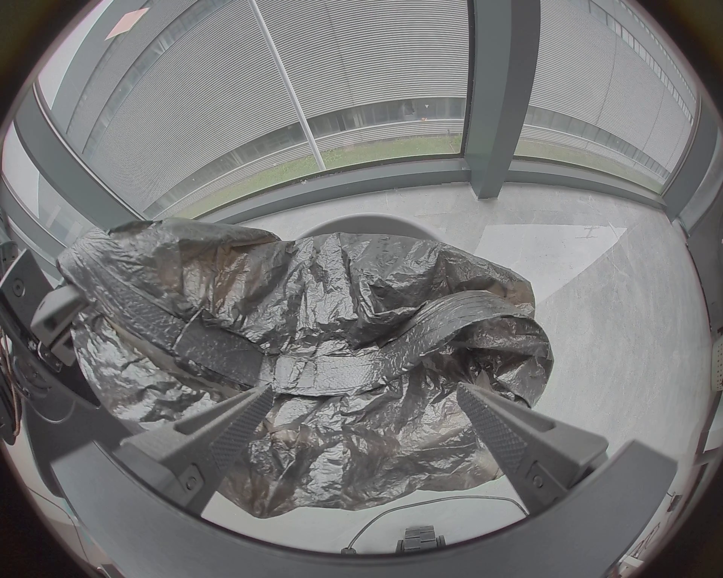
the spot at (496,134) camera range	29.4 cm.
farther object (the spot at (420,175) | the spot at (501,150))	The spot at (420,175).
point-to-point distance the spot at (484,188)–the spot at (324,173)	48.0 cm.
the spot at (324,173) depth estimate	56.5 cm.
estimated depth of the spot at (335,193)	55.8 cm.
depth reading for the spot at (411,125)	42.8 cm.
